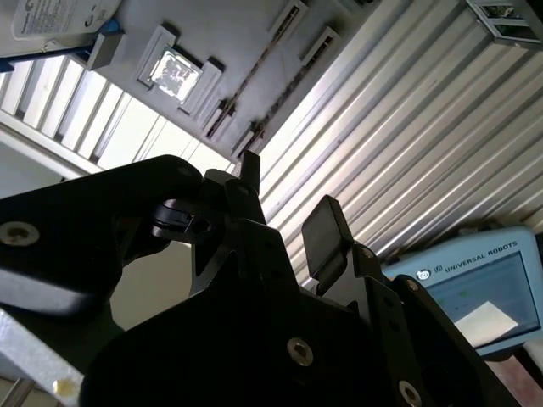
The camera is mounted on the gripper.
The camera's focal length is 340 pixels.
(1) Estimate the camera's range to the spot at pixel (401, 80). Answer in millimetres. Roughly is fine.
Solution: That's 315 mm.
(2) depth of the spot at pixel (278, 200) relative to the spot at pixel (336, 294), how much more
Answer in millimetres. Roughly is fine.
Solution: 276 mm.
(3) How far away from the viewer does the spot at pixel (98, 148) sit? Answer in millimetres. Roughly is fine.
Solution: It's 358 mm away.
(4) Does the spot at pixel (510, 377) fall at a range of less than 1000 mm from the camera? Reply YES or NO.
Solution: YES
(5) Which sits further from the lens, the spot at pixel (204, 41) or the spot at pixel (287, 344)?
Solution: The spot at pixel (204, 41) is further away.
